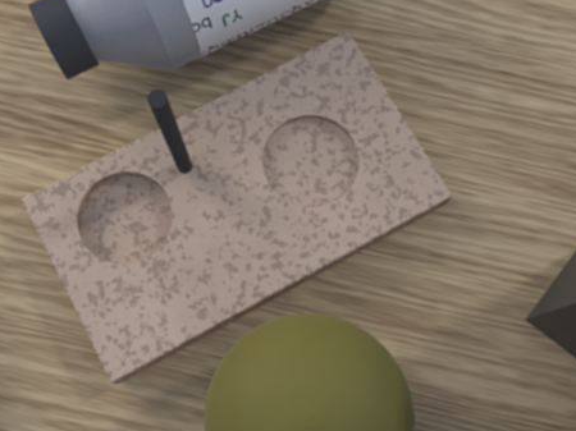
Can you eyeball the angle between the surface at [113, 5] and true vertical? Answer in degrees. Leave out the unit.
49
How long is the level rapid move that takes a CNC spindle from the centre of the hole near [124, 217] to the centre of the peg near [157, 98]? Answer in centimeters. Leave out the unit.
2.9
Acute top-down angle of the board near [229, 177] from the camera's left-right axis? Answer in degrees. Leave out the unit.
29
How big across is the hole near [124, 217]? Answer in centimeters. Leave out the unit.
3.6
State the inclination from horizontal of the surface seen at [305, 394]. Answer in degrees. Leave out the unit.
10
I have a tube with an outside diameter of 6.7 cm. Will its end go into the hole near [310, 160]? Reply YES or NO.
NO
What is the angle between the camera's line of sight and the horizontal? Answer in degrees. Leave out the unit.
76
